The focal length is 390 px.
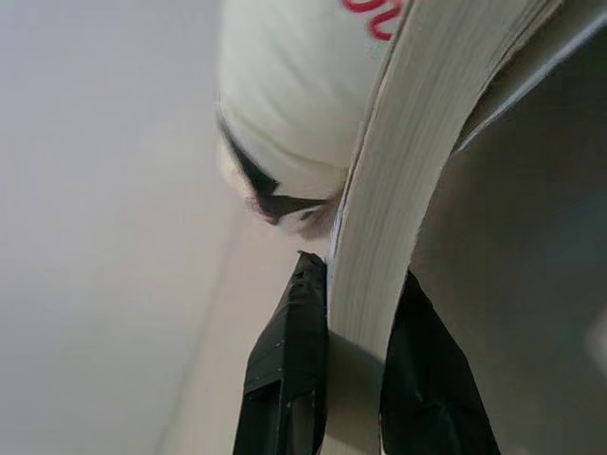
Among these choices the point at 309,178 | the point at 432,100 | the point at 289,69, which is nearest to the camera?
the point at 432,100

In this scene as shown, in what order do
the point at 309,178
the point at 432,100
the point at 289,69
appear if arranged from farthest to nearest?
the point at 309,178, the point at 289,69, the point at 432,100

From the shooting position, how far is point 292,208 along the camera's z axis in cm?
29.7

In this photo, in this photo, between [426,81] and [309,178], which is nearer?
[426,81]

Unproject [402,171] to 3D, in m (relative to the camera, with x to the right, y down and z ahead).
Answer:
(0.016, -0.009, 0.062)

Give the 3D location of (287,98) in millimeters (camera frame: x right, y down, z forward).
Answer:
(-10, -75, 225)

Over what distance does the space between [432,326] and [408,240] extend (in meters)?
0.016

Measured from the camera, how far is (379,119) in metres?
0.063

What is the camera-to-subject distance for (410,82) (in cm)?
6.1

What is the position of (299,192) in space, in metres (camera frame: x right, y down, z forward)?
(-0.005, -0.025, 0.282)

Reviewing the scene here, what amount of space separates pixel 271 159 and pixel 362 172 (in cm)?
19.9

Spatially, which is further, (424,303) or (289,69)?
(289,69)

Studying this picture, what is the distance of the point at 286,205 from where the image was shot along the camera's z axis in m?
0.293

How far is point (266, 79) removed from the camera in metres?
0.226

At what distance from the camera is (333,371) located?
0.068 metres

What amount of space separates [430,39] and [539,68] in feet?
0.054

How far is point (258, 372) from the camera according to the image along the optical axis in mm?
67

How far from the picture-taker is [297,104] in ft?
0.739

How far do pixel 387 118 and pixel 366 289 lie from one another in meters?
0.029

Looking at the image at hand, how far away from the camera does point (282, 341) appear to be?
67mm

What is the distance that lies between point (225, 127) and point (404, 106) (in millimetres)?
213

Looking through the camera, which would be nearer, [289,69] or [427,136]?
[427,136]
